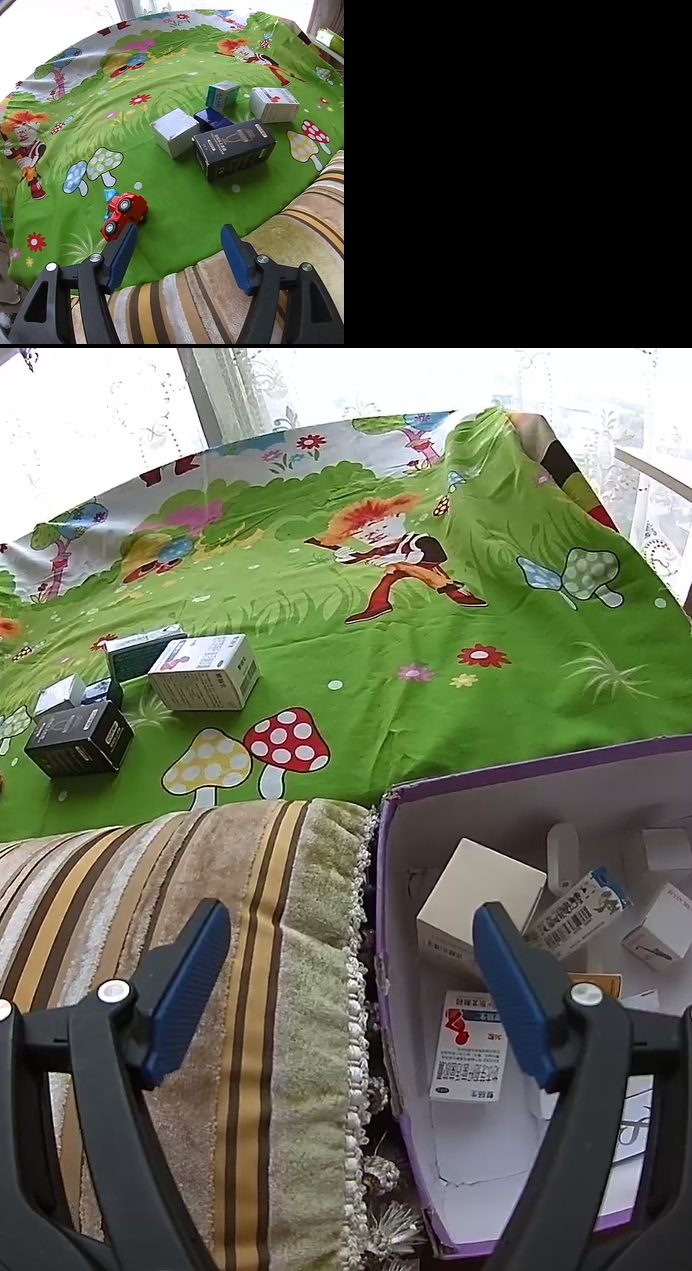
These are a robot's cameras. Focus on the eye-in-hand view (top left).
Compute the depth of the table @ (180, 201) in camera coordinates. Measure in m. Digits only.
Answer:
0.173
Depth-wise, which is further back, the teal box @ (221, 95) or the black box @ (233, 152)?
Answer:
teal box
Straight-line distance, the white medicine box @ (273, 104) to the surface at (291, 84), in m? Digits only.
Answer:
0.188
